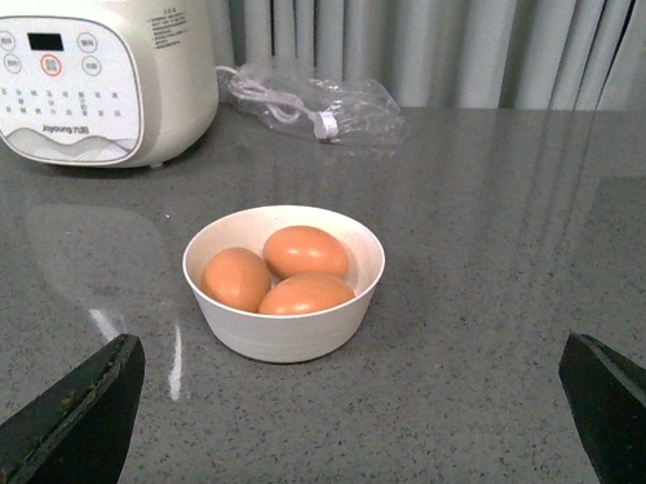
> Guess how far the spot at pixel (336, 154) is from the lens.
In camera coordinates, the spot at pixel (336, 154) has a depth of 0.555 m.
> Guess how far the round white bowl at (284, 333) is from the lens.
In camera coordinates, the round white bowl at (284, 333) has a depth of 0.267 m.
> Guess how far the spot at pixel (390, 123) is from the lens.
In camera coordinates, the spot at pixel (390, 123) has a depth of 0.597 m.
